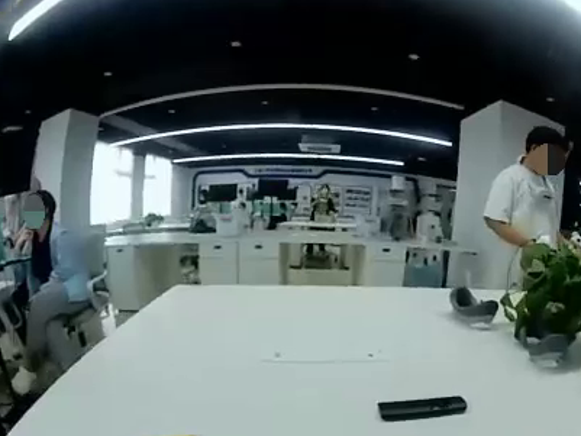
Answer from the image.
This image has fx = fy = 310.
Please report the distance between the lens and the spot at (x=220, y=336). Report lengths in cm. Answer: approximately 70.5 centimeters
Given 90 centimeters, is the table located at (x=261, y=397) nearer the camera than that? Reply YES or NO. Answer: YES
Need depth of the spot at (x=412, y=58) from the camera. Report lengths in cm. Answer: approximately 257.3 centimeters
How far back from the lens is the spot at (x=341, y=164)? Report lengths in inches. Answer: approximately 230.8 inches
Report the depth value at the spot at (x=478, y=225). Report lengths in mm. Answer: approximately 2848 millimeters
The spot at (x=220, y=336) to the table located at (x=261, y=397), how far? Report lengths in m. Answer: approximately 0.285 meters
